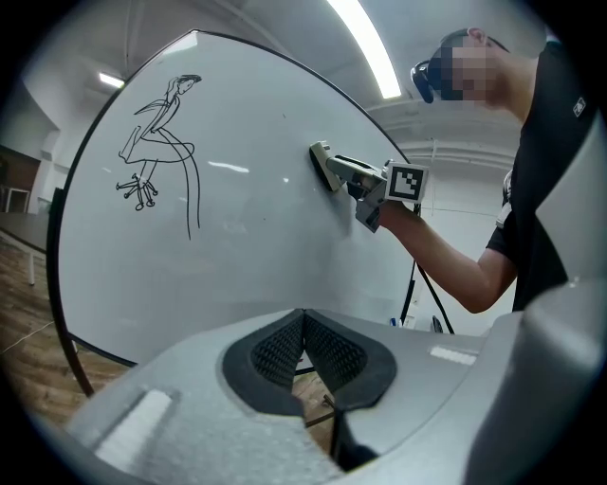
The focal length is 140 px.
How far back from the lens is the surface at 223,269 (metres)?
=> It's roughly 0.24 m from the lens.
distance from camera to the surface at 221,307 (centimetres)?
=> Depth: 24 cm.
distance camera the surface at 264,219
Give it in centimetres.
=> 27 cm or so.
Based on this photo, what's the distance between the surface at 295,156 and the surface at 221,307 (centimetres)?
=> approx 36 cm
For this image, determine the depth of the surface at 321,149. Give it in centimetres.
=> It's roughly 28 cm from the lens.
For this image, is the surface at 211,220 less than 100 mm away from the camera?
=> no
